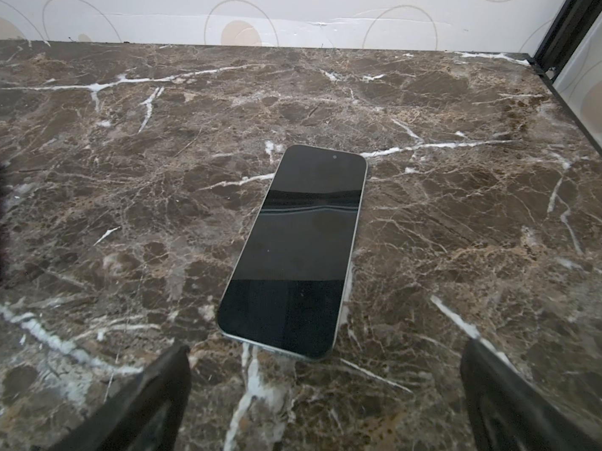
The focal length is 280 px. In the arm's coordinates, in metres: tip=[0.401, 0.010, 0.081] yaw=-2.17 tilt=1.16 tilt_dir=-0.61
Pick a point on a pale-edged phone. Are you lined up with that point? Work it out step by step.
Pale-edged phone: at (297, 252)
Where the gripper would land, going straight down: (321, 390)
Error right in the image: about -0.016 m
Error up in the image: about 0.071 m
Image right, in the arm's axes = (cos(yaw), sin(yaw)) = (cos(-2.17), sin(-2.17)) = (-0.564, -0.826)
Image up, in the arm's axes = (-sin(yaw), cos(yaw)) = (0.826, -0.564)
Move = error right * image right + error up * image up = -0.016 * (-0.564, -0.826) + 0.071 * (0.826, -0.564) = (0.068, -0.027) m
New position = tip + move = (0.401, 0.010) + (0.068, -0.027) = (0.469, -0.017) m
Length of the move = sqrt(0.068^2 + (-0.027)^2) = 0.073 m
Lined up (within 0.02 m)? 0.073 >= 0.02, so no
